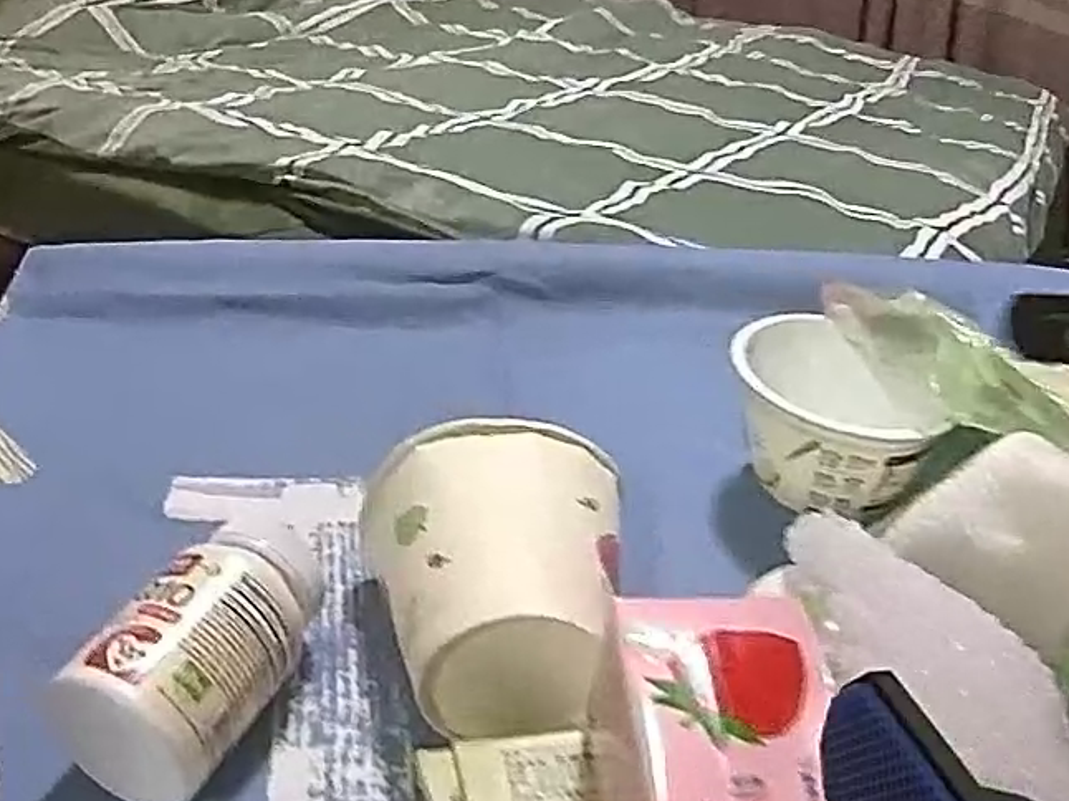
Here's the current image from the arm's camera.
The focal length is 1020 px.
Operator: Supposing the image were spun a quarter turn four times, would the white pill bottle seen at [196, 662] lie to the left or right of the paper cup?
Robot: Left.
Operator: Which direction, right or left, should a viewer glance to move from the paper cup over to the white pill bottle seen at [196, 662] in this picture?
Robot: Left.
